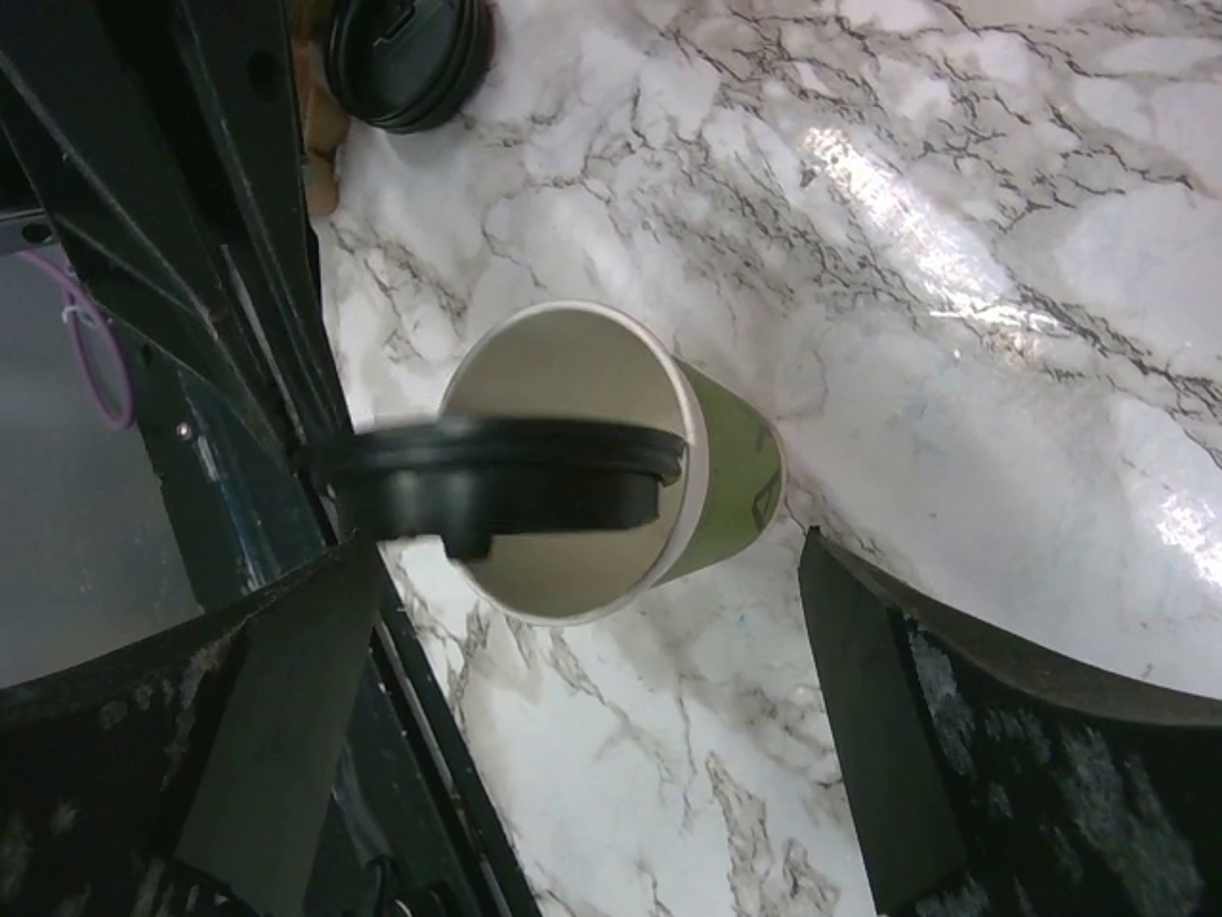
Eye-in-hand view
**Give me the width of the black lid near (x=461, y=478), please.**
about 22 millimeters

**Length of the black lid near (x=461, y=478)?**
about 68 millimeters

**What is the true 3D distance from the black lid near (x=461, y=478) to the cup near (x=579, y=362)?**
about 95 millimeters

